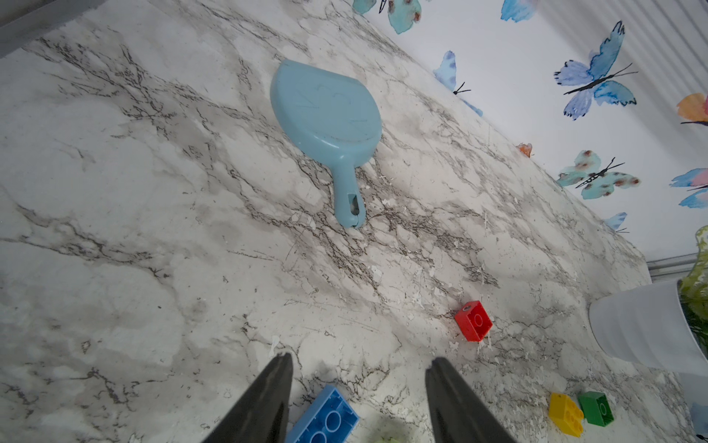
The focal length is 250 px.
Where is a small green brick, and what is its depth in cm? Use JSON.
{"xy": [593, 400], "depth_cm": 33.9}
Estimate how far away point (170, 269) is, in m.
0.20
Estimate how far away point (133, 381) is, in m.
0.17
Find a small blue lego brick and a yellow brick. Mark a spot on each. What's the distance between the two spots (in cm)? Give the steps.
Small blue lego brick: pixel (328, 422), depth: about 19.7 cm
Yellow brick: pixel (566, 416), depth: about 30.8 cm
Difference across the image: about 29.3 cm
Depth difference = 30.8 - 19.7 = 11.1 cm
Total distance = sqrt(difference across the image^2 + depth difference^2) = sqrt(29.3^2 + 11.1^2) = 31.3 cm
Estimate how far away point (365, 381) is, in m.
0.23
